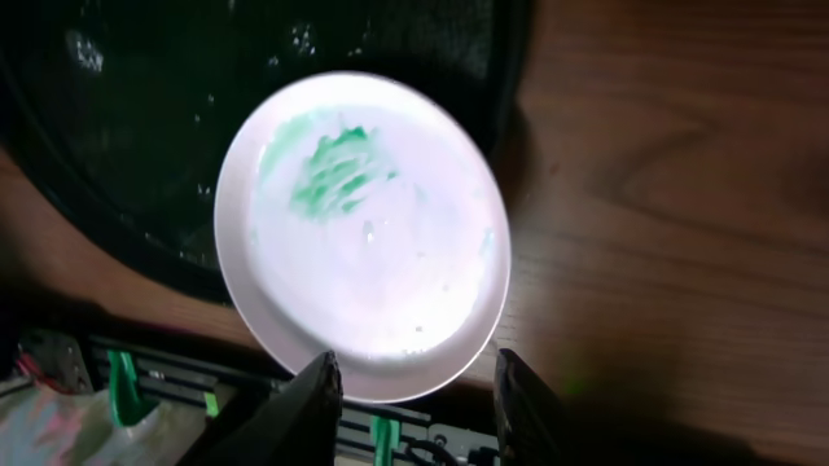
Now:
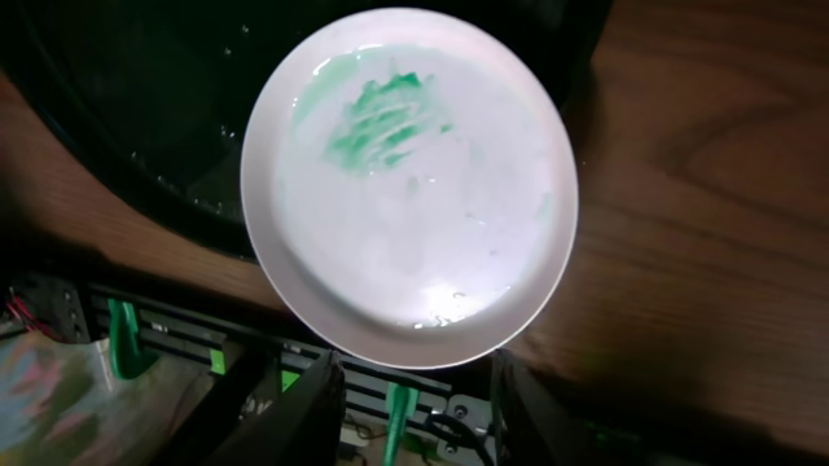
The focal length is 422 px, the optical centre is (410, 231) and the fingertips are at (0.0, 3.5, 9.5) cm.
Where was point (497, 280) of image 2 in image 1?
[452, 313]
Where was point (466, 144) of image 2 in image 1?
[411, 188]
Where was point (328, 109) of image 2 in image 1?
[289, 163]
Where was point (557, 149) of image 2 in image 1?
[489, 189]
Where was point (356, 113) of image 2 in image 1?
[314, 165]
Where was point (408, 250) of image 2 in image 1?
[369, 289]
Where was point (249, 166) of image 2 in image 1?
[222, 218]
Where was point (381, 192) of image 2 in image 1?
[341, 236]
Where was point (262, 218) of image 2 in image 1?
[237, 265]
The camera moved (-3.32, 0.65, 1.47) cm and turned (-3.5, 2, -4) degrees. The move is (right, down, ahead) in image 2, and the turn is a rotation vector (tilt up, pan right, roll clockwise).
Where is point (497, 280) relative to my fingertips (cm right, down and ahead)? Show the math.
In image 1: (452, 313)
Lens distortion: small
With the camera's turn undone = (452, 313) rotated by (3.5, -2, 4) degrees = (432, 289)
Disparity in x = 432 − 497 = -65 px
Pixels from centre = 432 − 410 = 22 px
Depth = (focal length × move right − pixels from centre × move ahead) / disparity = (422 × (-3.32) − 22 × 1.47) / (-65) = (-1401.04 − 32.34) / (-65) = -1433.38 / (-65) = 22.1 cm
Right of the camera = (x − centre x) × depth / focal length = (497 − 410) × 22.1 / 422 = 4.6 cm
Down from the camera = (y − centre y) × depth / focal length = (280 − 231) × 22.1 / 422 = 2.6 cm
From the fingertips = (right, down, depth) − fingertips = (4.6, 2.6, 22.1) − (0.0, 3.5, 9.5) = (4.6, -0.9, 12.6) cm
If I closed now, would that point be between the fingertips? no
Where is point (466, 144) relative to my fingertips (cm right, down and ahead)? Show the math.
In image 1: (411, 188)
Lens distortion: small
With the camera's turn undone = (411, 188) rotated by (3.5, -2, 4) degrees = (400, 161)
Disparity in x = 400 − 466 = -66 px
Pixels from centre = 400 − 410 = -10 px
Depth = (focal length × move right − pixels from centre × move ahead) / disparity = (422 × (-3.32) − (-10) × 1.47) / (-66) = (-1401.04 − (-14.7)) / (-66) = -1386.34 / (-66) = 21.0 cm
Right of the camera = (x − centre x) × depth / focal length = (466 − 410) × 21.0 / 422 = 2.8 cm
Down from the camera = (y − centre y) × depth / focal length = (144 − 231) × 21.0 / 422 = -4.3 cm
From the fingertips = (right, down, depth) − fingertips = (2.8, -4.3, 21.0) − (0.0, 3.5, 9.5) = (2.8, -7.8, 11.5) cm
If I closed now, would that point be between the fingertips? no
